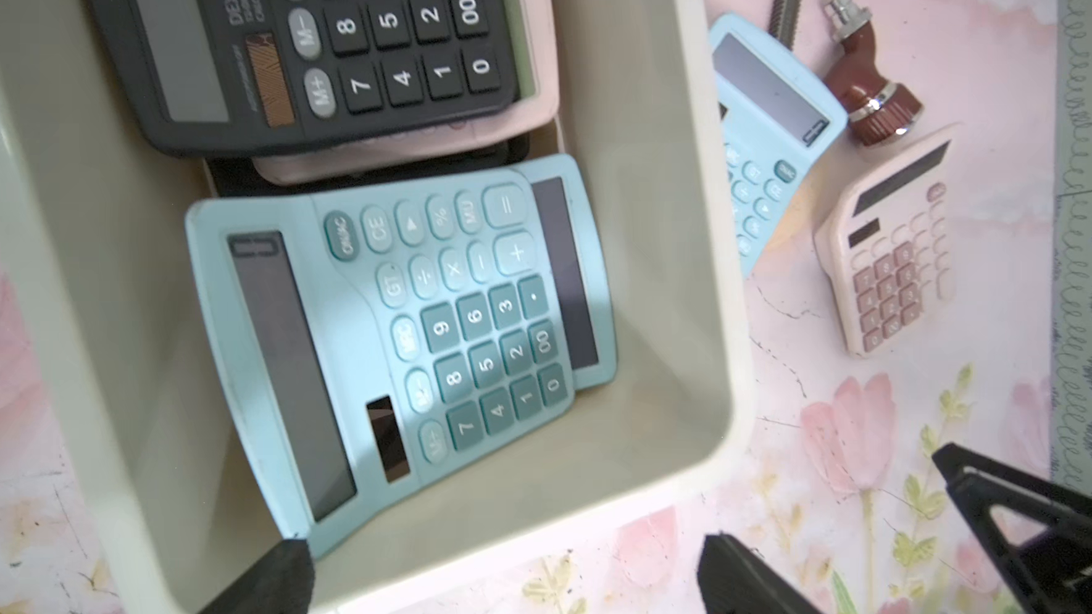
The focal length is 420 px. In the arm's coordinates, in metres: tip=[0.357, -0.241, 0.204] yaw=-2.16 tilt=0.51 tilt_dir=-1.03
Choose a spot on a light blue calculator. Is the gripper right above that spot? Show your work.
Light blue calculator: at (401, 331)
Spot straight below the gripper: (459, 445)
Gap right in the picture ≈ -0.024 m
Gap up in the picture ≈ 0.047 m
Picture right, in the arm's axes = (cos(yaw), sin(yaw)) = (cos(-2.16), sin(-2.16)) = (-0.556, -0.831)
Picture up, in the arm's axes = (-sin(yaw), cos(yaw)) = (0.831, -0.556)
Move = gap right × picture right + gap up × picture up = -0.024 × (-0.556, -0.831) + 0.047 × (0.831, -0.556) = (0.052, -0.006) m
Goal = tip + move = (0.357, -0.241) + (0.052, -0.006) = (0.409, -0.247) m
Length of the move = √(0.052² + (-0.006)²) = 0.052 m
Lined up (within 0.02 m)? 0.052 ≥ 0.02, so no
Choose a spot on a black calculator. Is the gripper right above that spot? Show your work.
Black calculator: at (318, 50)
Spot straight below the gripper: (459, 445)
Gap right in the picture ≈ -0.055 m
Gap up in the picture ≈ 0.149 m
Picture right, in the arm's axes = (cos(yaw), sin(yaw)) = (cos(-2.16), sin(-2.16)) = (-0.556, -0.831)
Picture up, in the arm's axes = (-sin(yaw), cos(yaw)) = (0.831, -0.556)
Move = gap right × picture right + gap up × picture up = -0.055 × (-0.556, -0.831) + 0.149 × (0.831, -0.556) = (0.154, -0.037) m
Goal = tip + move = (0.357, -0.241) + (0.154, -0.037) = (0.511, -0.278) m
Length of the move = √(0.154² + (-0.037)²) = 0.158 m
Lined up (within 0.02 m)? 0.158 ≥ 0.02, so no
